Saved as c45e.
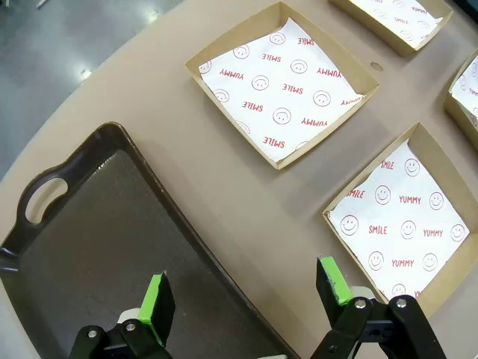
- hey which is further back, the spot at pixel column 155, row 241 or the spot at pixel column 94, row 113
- the spot at pixel column 94, row 113
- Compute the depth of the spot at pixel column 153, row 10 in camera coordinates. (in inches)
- 51.3 inches
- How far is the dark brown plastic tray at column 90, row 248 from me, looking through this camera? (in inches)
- 10.2 inches
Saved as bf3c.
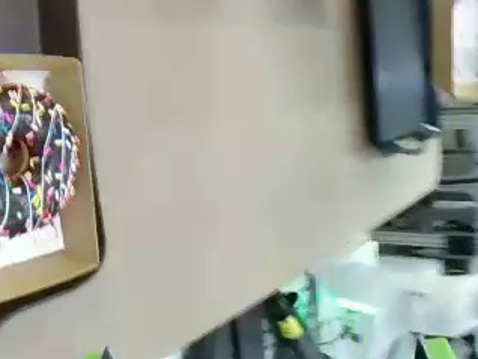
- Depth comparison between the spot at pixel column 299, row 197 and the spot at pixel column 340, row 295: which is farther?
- the spot at pixel column 340, row 295
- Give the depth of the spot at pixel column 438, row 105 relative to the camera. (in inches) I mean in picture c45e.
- 9.2 inches
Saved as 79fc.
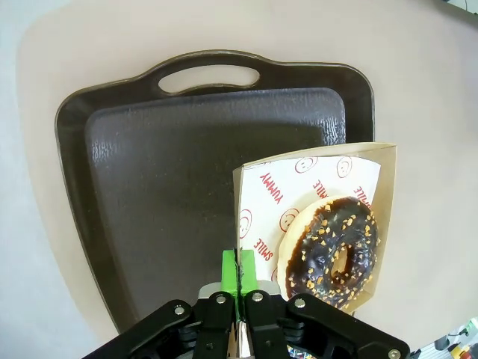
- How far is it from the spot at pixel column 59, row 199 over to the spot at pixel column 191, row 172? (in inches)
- 6.0 inches
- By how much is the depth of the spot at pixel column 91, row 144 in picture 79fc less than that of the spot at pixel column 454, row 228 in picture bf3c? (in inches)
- 91.0 inches
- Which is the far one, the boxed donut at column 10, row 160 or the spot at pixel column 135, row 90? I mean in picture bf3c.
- the spot at pixel column 135, row 90
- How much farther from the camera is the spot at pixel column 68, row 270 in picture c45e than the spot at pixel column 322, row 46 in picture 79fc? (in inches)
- 1.5 inches
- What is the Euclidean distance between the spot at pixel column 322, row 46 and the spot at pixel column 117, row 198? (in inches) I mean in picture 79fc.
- 9.6 inches
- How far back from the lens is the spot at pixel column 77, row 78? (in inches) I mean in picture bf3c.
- 13.6 inches
